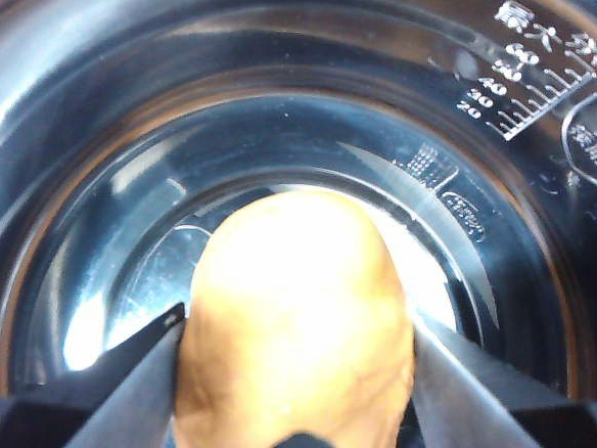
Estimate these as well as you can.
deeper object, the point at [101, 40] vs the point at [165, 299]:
the point at [165, 299]
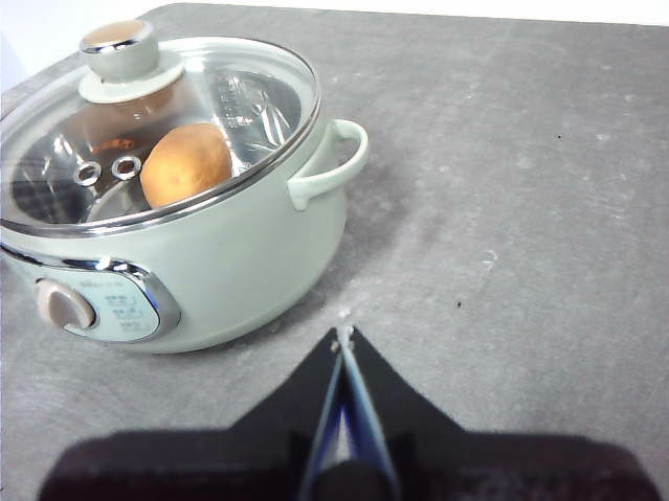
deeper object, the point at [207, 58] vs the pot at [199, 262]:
the point at [207, 58]
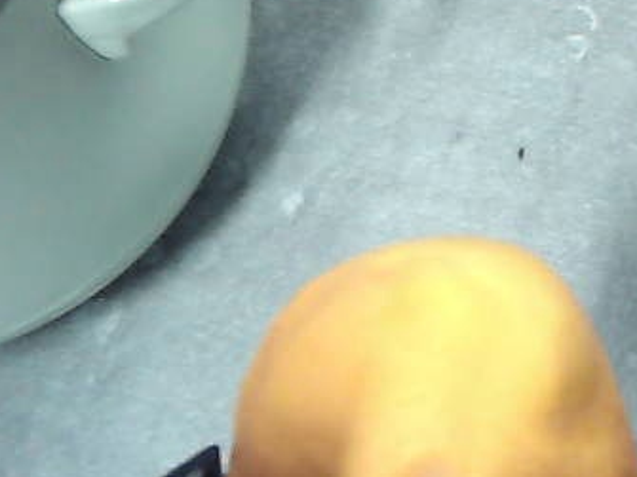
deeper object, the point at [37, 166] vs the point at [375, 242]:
the point at [375, 242]
